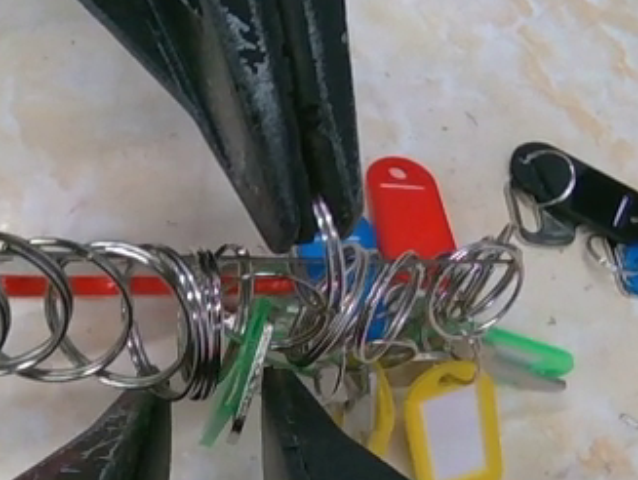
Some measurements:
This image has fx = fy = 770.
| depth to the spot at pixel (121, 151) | 22 cm |
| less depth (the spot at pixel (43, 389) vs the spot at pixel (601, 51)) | the spot at pixel (43, 389) |
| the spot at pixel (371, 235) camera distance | 22 cm |
